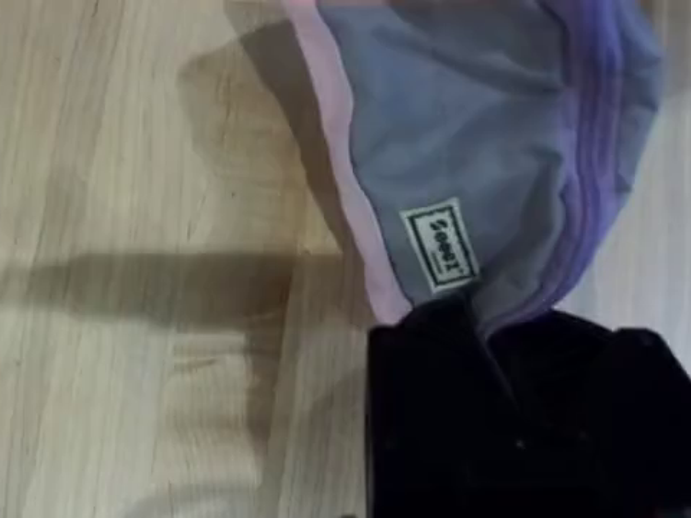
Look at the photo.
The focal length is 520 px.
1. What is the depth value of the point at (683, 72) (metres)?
0.299 m.
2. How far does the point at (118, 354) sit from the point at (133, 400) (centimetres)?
2.0 cm.
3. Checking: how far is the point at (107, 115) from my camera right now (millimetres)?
230 mm.
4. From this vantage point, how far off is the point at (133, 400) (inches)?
8.7 in.
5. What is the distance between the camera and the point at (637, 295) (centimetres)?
27.8 cm.
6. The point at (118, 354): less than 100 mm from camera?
Nope.
